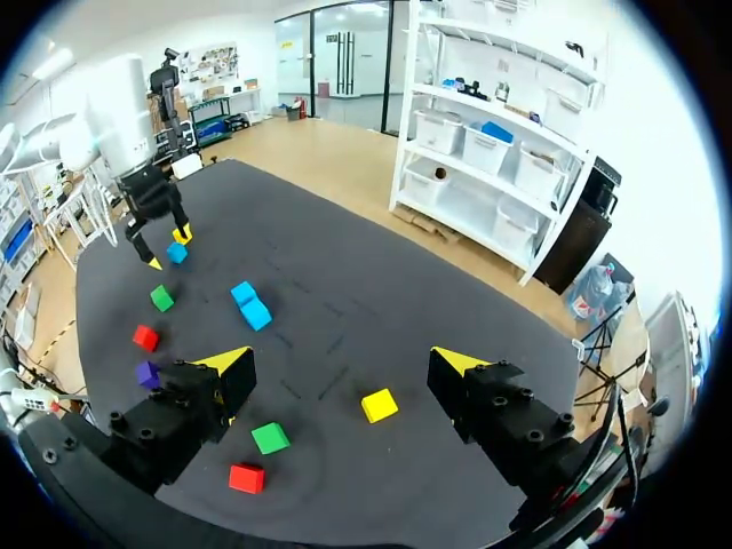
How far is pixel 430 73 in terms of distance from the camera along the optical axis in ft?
4.304

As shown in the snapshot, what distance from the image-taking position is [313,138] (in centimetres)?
290.9

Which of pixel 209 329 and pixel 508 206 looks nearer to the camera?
pixel 209 329

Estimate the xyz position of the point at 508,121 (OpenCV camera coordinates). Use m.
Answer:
(1.058, -0.972, 1.146)

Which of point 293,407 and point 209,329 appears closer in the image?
point 293,407

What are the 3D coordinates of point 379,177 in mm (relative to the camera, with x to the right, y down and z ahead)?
(268, -833, 2159)

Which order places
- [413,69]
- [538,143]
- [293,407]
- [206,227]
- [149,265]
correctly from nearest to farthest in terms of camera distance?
[293,407], [149,265], [206,227], [413,69], [538,143]

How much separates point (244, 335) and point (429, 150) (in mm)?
1421

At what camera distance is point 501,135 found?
1.076 metres

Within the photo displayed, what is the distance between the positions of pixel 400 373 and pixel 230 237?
1.356 feet

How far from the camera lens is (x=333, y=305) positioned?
14.24 inches

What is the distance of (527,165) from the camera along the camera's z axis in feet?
3.125

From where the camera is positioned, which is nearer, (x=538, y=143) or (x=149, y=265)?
(x=149, y=265)

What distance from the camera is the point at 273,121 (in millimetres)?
3709

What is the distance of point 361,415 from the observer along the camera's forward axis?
25.2 centimetres

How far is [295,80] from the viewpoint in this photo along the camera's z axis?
328.2 centimetres

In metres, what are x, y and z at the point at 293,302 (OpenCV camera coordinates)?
(-0.088, 0.055, 0.363)

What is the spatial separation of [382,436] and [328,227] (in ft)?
1.276

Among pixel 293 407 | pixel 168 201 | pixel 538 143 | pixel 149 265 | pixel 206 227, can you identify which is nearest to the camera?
pixel 293 407

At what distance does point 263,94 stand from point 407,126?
12.579 ft

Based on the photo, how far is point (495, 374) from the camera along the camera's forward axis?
0.221 feet

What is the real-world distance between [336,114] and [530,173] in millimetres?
3404

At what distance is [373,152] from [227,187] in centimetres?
236.6
